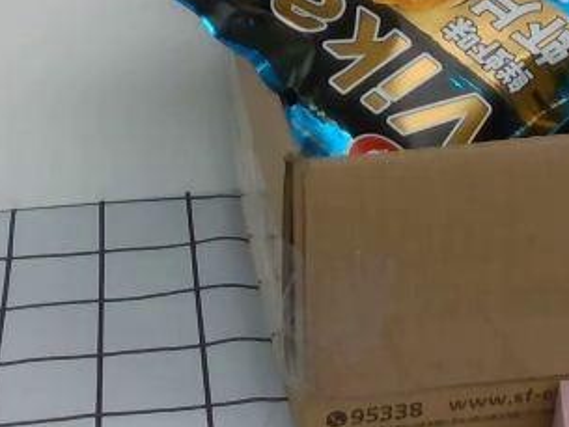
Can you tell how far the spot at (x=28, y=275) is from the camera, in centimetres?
58.9 cm, roughly.
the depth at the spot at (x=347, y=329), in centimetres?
43.0 cm, roughly.
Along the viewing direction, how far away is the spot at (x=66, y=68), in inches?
The spot at (x=66, y=68) sits about 23.3 in away.
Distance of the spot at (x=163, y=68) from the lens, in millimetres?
Maybe 602 mm.
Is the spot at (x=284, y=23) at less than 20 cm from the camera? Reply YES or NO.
NO
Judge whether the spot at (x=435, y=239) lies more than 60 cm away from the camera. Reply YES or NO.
NO
